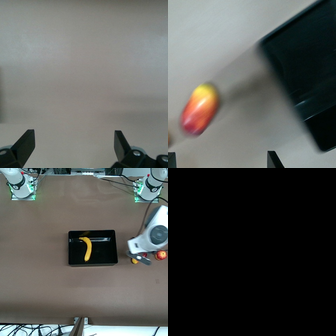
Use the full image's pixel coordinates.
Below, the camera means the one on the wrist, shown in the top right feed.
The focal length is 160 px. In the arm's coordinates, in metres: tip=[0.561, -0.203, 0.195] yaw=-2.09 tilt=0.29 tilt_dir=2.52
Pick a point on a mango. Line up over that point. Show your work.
Mango: pixel (200, 108)
Where the gripper would land: (230, 91)
Error right in the image ≈ -0.058 m
Error up in the image ≈ -0.016 m
Image right, in the arm's axes = (cos(yaw), sin(yaw)) = (cos(-2.09), sin(-2.09)) = (-0.496, -0.868)
Image up, in the arm's axes = (-sin(yaw), cos(yaw)) = (0.868, -0.496)
Move = error right * image right + error up * image up = -0.058 * (-0.496, -0.868) + (-0.016) * (0.868, -0.496) = (0.015, 0.058) m
Target = tip + move = (0.561, -0.203) + (0.015, 0.058) = (0.576, -0.145) m
Distance to move = sqrt(0.015^2 + 0.058^2) = 0.060 m
Lined up before the move (within 0.02 m)? 0.060 >= 0.02, so no
